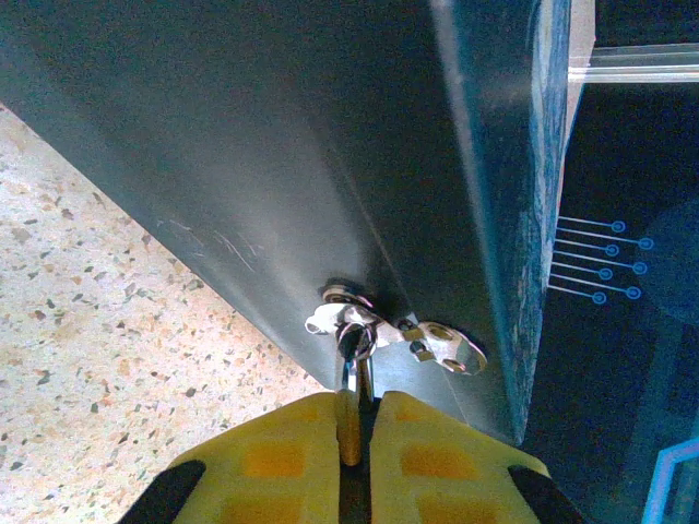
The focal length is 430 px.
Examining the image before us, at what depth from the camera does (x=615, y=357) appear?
59.2cm

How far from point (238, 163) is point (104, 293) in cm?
7.0

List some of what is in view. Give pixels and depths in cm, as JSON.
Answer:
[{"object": "padlock", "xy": [347, 420], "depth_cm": 7.5}]

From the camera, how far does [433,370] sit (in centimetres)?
10.7

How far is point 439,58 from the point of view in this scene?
0.125ft

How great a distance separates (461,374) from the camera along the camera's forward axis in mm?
98

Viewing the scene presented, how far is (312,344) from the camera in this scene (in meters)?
0.122

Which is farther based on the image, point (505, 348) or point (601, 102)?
point (601, 102)

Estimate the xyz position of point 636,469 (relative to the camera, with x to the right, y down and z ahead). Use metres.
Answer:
(0.377, 0.274, 0.552)

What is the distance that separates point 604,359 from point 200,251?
655mm

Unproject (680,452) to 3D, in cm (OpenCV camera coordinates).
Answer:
(42.2, 24.3, 53.5)

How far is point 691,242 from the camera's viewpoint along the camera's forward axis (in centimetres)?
58.0

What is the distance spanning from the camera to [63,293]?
10.0cm

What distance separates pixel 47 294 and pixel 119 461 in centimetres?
5.6

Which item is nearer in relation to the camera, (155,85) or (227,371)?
(155,85)

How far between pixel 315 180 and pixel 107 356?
3.46 inches

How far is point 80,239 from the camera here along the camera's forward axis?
0.100 m

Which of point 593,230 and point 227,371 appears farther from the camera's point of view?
point 593,230
